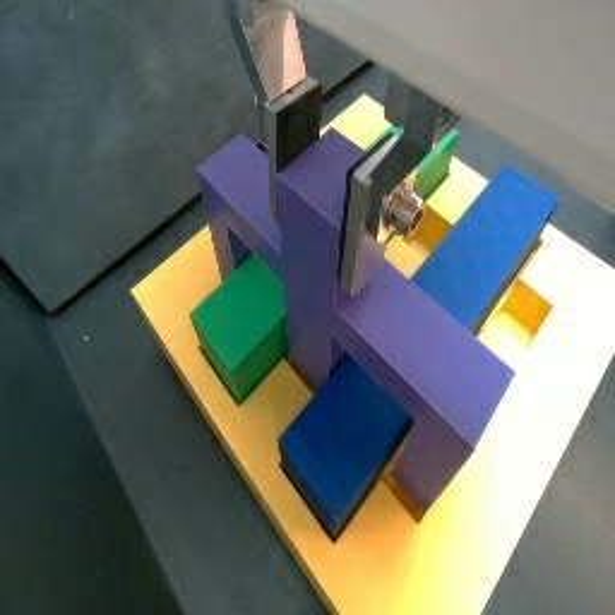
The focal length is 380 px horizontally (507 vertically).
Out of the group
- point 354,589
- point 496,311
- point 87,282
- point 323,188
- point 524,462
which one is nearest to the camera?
point 323,188

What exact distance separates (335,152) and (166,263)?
155 mm

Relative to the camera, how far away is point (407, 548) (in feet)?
0.568

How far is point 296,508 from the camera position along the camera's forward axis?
184mm

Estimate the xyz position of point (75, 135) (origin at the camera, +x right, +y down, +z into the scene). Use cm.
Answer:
(-18.1, -10.6, 30.1)

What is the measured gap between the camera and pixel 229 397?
210 mm

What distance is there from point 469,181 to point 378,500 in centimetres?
19.0

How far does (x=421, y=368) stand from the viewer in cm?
14.0

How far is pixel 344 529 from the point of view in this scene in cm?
18.8

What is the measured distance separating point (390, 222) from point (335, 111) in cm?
33.0

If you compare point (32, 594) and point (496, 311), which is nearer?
point (32, 594)

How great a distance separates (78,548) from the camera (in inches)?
7.03

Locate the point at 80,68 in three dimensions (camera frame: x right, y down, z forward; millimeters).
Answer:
(-177, -146, 300)

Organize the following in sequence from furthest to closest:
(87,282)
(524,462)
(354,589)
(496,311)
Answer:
(87,282), (496,311), (524,462), (354,589)

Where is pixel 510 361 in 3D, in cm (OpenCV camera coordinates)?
(11.9, 2.2, 21.2)

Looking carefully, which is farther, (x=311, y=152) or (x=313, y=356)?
(x=313, y=356)

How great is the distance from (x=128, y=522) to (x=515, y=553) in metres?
0.229

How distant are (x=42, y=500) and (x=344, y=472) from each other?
0.477 ft

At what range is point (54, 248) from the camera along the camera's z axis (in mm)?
299

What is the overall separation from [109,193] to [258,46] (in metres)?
0.246

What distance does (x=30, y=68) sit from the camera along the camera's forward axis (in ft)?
0.934

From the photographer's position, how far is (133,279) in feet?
1.051

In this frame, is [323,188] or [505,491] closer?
[323,188]
